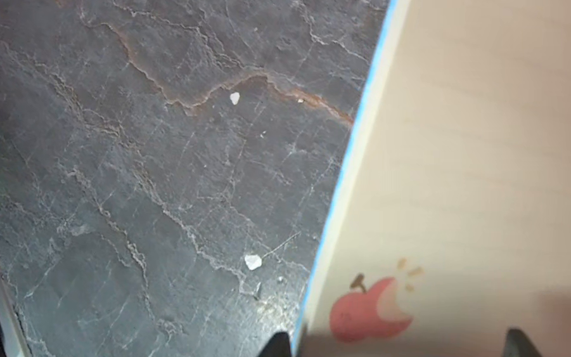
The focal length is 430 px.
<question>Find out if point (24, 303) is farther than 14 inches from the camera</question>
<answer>no</answer>
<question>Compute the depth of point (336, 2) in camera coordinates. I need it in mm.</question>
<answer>222 millimetres</answer>
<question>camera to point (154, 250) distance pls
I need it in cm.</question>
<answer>23.9 centimetres</answer>
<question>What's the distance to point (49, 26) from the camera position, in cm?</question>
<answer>31.4 centimetres</answer>
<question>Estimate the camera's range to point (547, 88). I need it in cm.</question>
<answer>7.5 centimetres</answer>
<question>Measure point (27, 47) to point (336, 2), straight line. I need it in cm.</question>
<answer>21.1 centimetres</answer>
